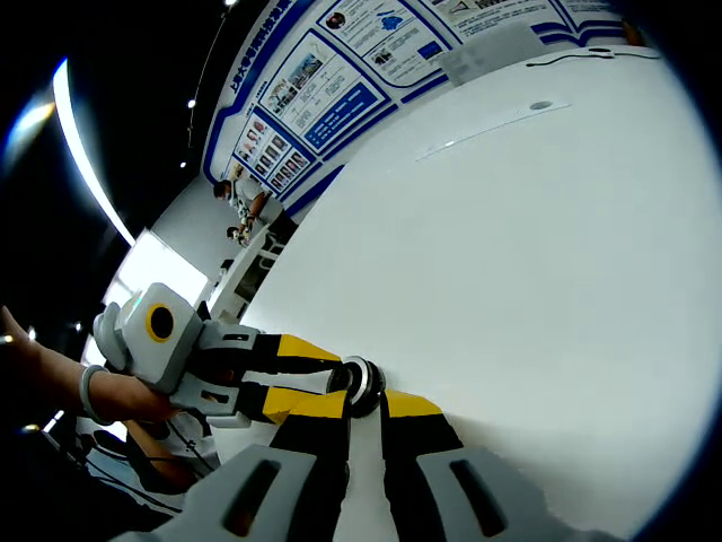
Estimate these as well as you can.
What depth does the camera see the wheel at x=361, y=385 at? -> 14.1cm
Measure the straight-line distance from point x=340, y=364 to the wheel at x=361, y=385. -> 2.5cm
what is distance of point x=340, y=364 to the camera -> 15.8cm
